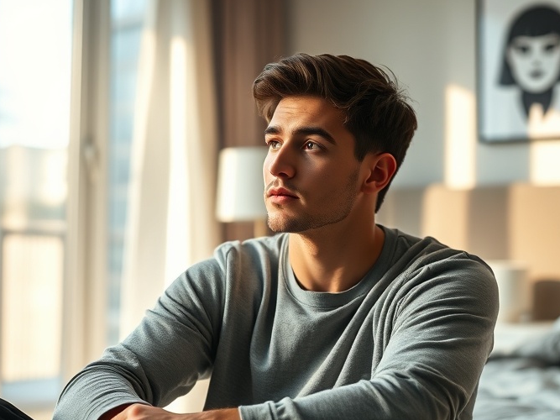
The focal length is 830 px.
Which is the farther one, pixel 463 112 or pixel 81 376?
pixel 463 112

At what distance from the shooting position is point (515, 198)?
396 centimetres

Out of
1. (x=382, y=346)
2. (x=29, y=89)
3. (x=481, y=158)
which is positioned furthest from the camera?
(x=481, y=158)

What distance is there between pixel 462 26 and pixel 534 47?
398 mm

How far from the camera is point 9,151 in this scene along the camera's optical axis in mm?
3380

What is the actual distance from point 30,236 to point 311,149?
2.18 meters

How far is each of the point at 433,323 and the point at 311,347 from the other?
0.95ft

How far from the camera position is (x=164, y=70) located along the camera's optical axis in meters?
4.13

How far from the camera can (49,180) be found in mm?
3589

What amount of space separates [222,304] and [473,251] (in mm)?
2603

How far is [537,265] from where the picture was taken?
3.88 meters

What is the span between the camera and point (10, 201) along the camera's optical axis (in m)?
3.40

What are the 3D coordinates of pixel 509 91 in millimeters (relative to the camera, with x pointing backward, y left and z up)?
(-4081, -1137, 590)

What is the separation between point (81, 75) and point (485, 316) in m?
2.73

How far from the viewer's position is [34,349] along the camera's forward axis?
3.50 metres

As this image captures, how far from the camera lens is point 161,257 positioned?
4.06 m

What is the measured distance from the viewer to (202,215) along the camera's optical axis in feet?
14.1

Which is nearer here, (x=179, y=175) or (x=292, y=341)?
(x=292, y=341)

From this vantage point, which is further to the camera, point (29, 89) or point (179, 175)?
point (179, 175)

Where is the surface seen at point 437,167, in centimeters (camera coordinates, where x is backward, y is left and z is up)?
(-427, -81, 22)

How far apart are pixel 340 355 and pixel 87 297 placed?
249 cm

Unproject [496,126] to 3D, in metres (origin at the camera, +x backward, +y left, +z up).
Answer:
(-4.10, -1.08, 0.42)

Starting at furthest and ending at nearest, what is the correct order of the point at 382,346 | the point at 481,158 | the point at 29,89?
the point at 481,158 > the point at 29,89 > the point at 382,346
